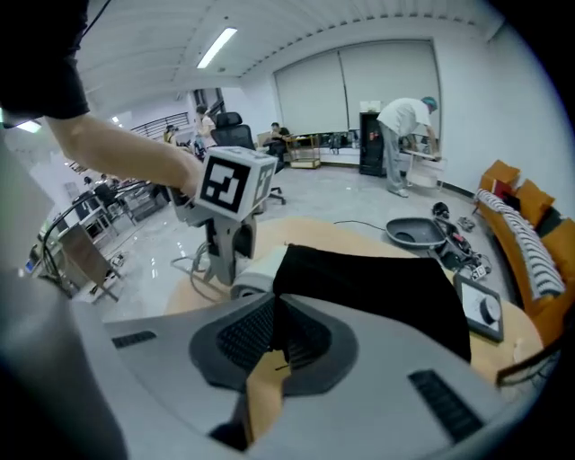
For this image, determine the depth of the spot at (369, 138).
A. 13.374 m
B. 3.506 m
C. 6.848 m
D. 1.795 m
D
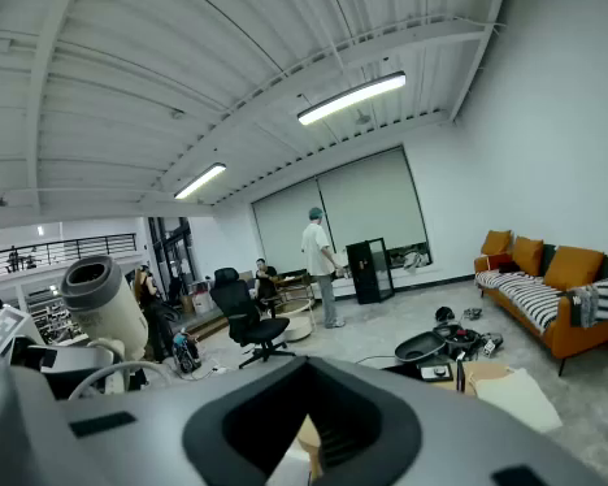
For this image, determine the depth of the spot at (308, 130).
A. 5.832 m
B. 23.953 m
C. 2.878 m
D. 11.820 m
C
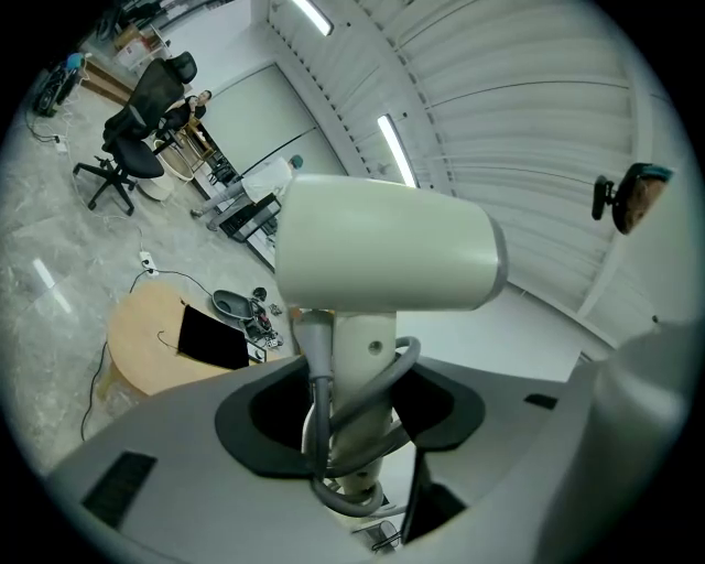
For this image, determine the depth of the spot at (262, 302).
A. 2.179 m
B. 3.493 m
A
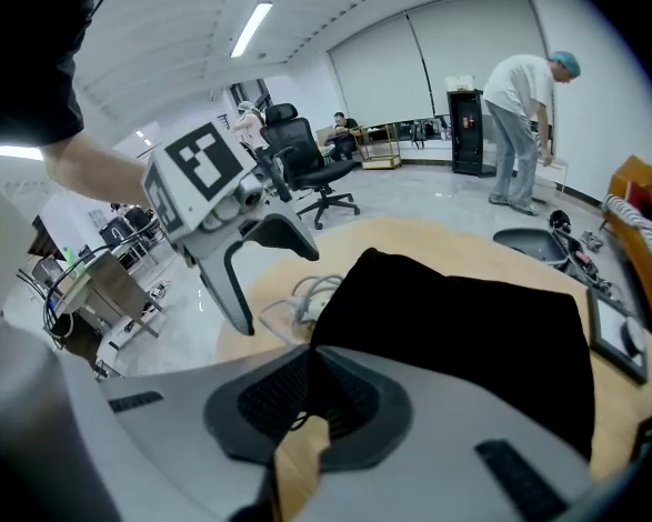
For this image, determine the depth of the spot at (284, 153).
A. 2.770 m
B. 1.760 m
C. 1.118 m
C
